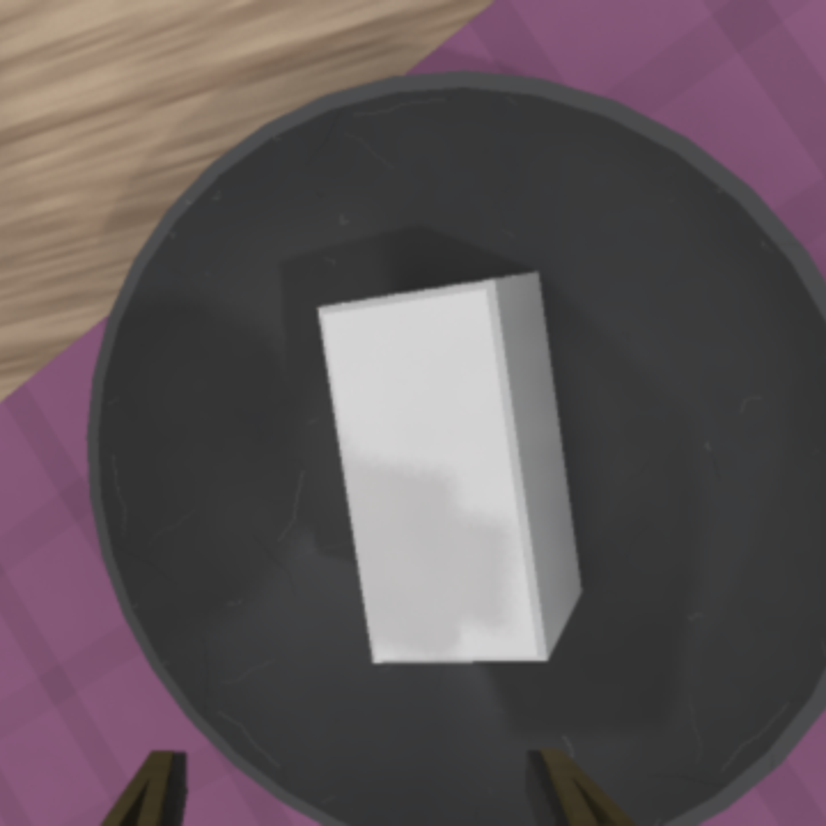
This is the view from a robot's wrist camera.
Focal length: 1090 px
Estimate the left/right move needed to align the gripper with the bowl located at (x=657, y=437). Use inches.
right by 2.7 inches
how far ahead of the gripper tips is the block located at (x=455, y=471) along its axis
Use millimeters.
approximately 48 millimeters
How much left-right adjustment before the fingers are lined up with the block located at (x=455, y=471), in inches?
right by 0.8 inches
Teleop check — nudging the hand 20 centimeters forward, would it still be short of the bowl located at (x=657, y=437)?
no
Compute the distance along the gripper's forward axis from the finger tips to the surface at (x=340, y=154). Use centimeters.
approximately 8.4 centimeters
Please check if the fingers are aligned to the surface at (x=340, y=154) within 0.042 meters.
no
